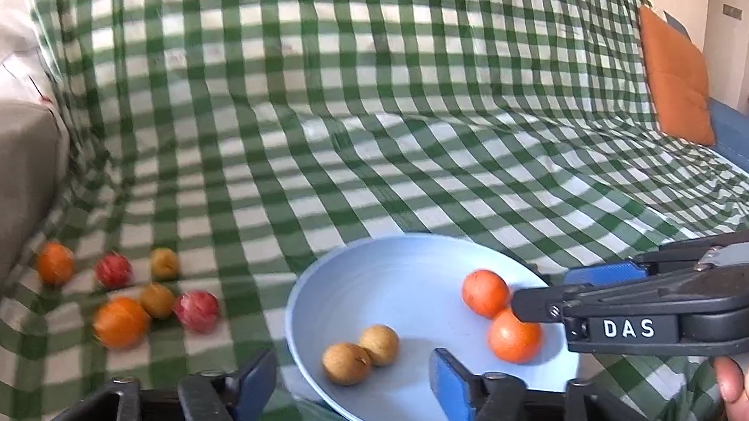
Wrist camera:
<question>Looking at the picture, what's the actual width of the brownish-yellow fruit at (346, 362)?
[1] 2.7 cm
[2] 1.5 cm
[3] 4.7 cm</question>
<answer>1</answer>
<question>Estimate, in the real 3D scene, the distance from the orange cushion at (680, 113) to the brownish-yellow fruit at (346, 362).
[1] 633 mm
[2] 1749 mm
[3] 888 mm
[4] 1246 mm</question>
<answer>4</answer>
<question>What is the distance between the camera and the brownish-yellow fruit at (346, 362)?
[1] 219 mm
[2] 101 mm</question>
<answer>1</answer>
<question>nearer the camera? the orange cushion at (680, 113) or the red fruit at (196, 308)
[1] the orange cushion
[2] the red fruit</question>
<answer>2</answer>
